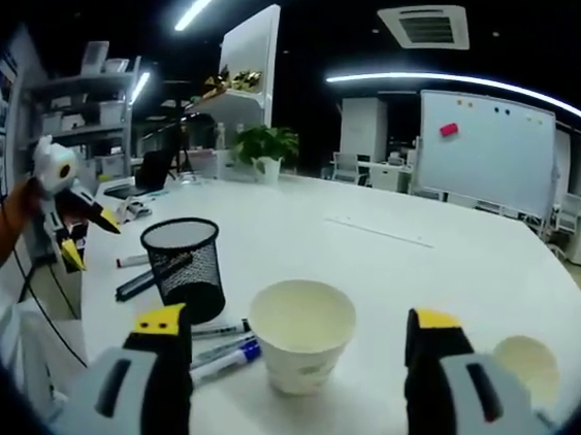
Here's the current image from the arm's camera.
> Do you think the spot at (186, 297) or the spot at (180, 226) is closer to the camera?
The spot at (186, 297).
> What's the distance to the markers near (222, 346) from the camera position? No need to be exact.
Approx. 169 mm.
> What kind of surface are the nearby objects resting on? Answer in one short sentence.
They are resting on a white tabletop.
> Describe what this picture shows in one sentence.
A wide-angle view past two gripper fingers shows a white table in an office with a pale cup, a black mesh holder, several markers and a potted plant, with a whiteboard and shelves in the background.
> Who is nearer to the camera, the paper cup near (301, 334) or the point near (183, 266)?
The paper cup.
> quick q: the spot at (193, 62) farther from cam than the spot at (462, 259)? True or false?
True.
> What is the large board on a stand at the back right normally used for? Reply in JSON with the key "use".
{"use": "writing and drawing on with dry-erase markers"}
